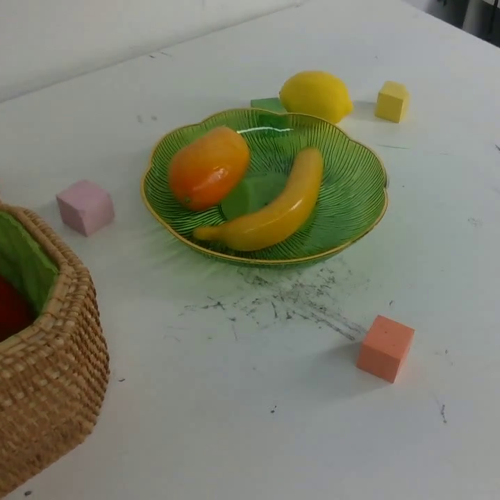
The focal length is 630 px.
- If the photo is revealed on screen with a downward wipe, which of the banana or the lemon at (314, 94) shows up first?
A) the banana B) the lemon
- B)
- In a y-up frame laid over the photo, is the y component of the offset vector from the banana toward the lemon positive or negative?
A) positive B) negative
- A)
